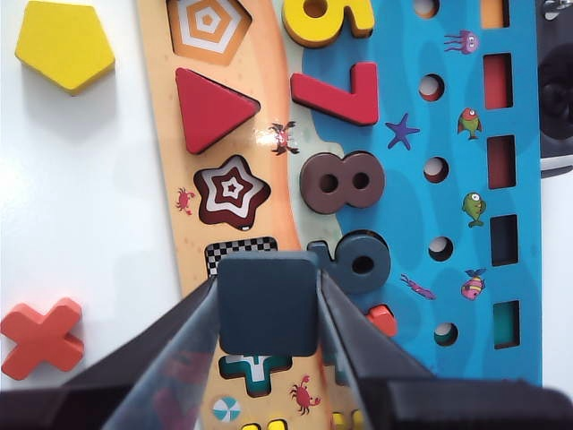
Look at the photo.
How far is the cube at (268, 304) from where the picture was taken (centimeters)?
The cube at (268, 304) sits about 11.1 cm away.
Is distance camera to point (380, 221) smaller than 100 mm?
no
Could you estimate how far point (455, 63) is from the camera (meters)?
0.187 m from the camera.
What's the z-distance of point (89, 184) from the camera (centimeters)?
Estimated at 17.6 cm.
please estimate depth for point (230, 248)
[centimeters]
Approximately 19.2 cm.
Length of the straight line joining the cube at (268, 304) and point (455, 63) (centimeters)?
Approximately 14.5 cm.
